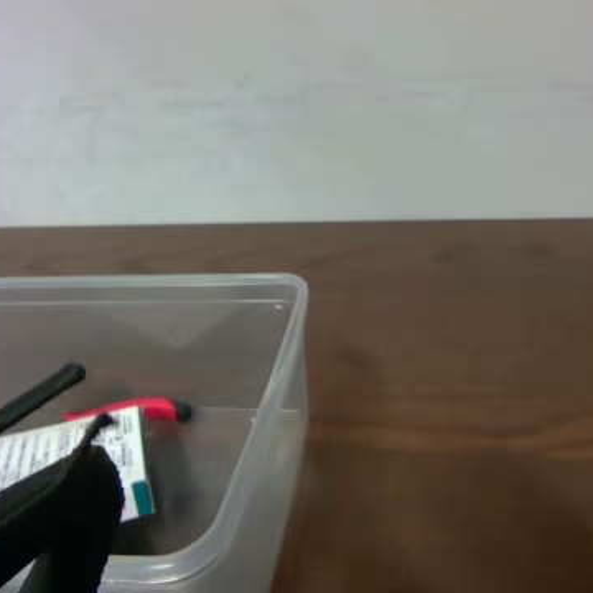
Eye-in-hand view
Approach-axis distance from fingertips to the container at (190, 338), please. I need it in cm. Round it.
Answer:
The container at (190, 338): 22 cm.
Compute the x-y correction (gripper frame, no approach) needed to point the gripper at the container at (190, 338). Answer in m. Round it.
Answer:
Move 0.11 m left and 0.09 m down.
